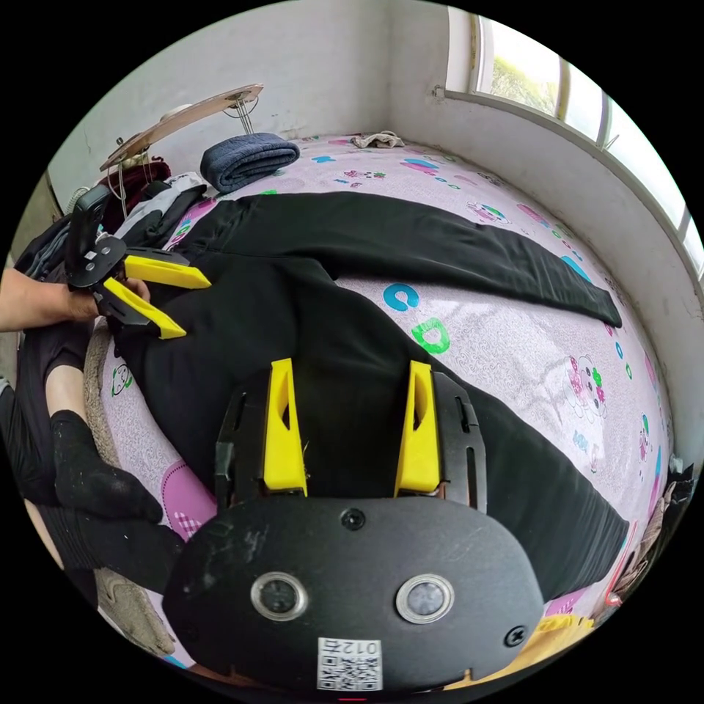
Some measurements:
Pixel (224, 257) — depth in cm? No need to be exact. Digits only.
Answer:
58
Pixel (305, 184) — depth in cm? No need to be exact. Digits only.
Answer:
97
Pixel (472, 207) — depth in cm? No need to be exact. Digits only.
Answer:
91
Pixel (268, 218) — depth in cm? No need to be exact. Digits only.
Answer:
70
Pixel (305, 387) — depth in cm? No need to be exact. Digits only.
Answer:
41
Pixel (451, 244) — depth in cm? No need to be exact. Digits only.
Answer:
64
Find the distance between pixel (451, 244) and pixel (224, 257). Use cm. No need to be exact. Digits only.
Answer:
81
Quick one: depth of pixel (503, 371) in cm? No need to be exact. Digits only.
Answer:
47
